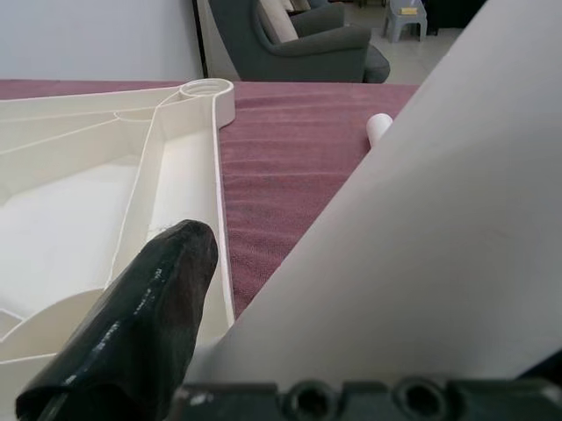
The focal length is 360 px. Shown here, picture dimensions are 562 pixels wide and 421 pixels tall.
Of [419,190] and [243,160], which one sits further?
[243,160]

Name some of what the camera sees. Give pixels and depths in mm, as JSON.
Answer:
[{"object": "leg", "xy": [422, 219], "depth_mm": 66}]

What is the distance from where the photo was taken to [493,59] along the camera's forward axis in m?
0.063

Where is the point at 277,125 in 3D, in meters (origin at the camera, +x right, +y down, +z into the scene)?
(-0.003, -0.077, 0.340)

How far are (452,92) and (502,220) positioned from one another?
0.085 feet

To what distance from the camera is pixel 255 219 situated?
0.679 ft

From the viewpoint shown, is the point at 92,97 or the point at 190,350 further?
the point at 92,97

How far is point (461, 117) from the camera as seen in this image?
6.5cm

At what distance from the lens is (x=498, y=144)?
60 mm

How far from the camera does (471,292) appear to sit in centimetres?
6.1

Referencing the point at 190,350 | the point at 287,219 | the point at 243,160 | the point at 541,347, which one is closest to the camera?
the point at 541,347

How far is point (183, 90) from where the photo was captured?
315 mm

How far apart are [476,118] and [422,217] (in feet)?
0.065

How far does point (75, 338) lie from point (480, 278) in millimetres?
68

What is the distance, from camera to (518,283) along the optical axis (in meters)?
0.056

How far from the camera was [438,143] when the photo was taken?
2.61 inches

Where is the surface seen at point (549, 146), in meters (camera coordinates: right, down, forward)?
(0.043, -0.010, 0.056)
